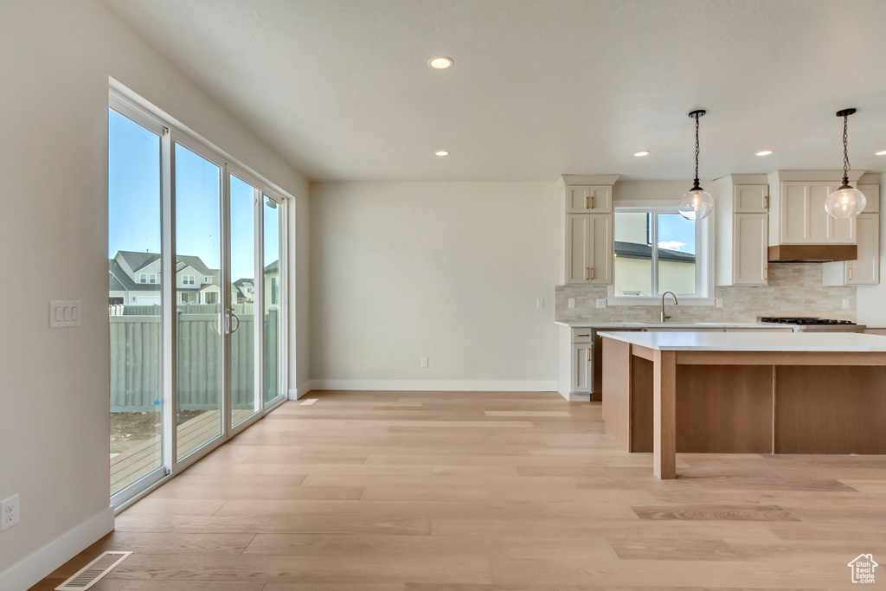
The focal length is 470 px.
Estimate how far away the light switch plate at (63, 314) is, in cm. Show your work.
Endpoints: (49, 314), (81, 314)
Real size ≈ 13.1 cm
Apparent size = 81 - 49 = 32 px
Depth = focal length × real size / apparent size = 470 × 13.1 / 32 = 192.4 cm
